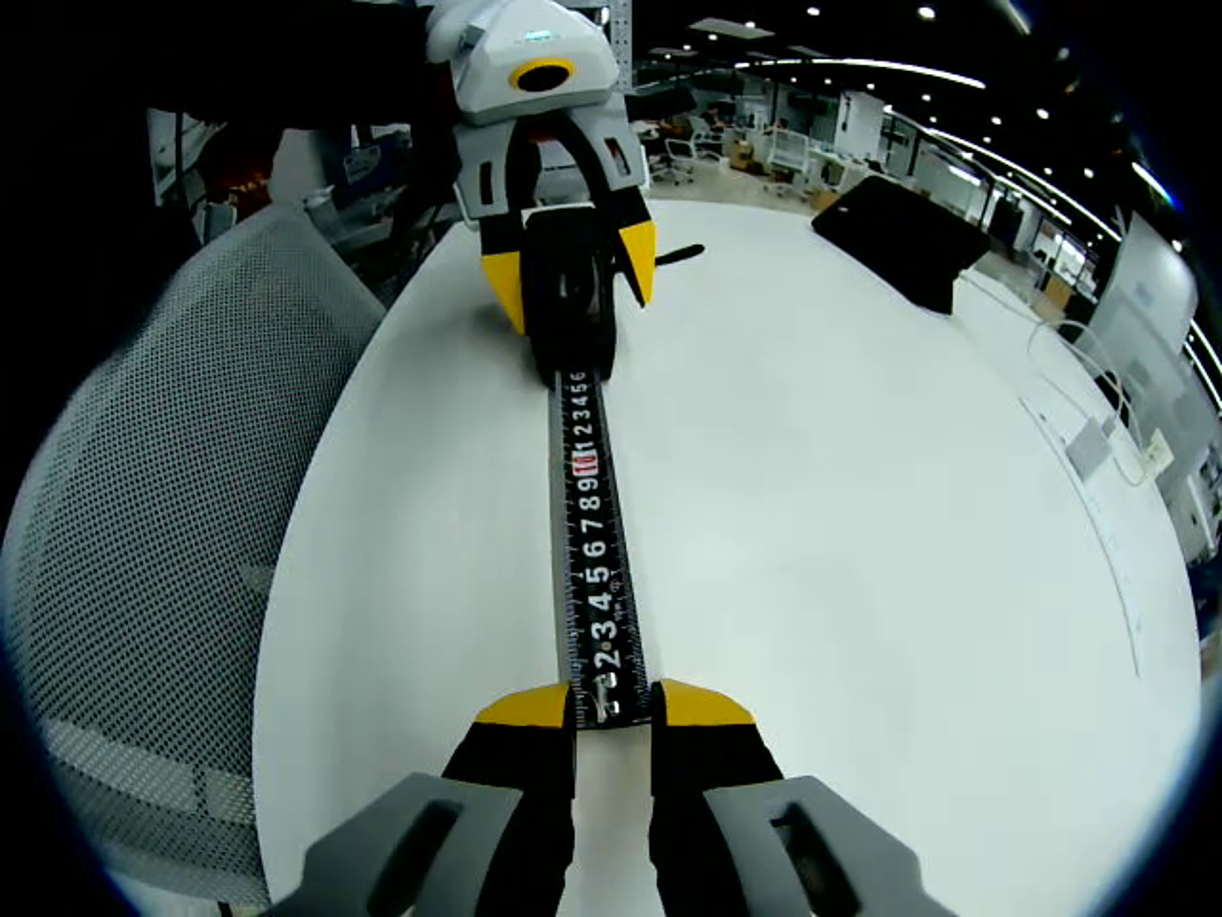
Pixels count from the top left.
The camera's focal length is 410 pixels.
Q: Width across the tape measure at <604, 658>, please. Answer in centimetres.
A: 2.3 cm
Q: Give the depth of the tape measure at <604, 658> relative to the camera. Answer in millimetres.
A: I'd say 119 mm.
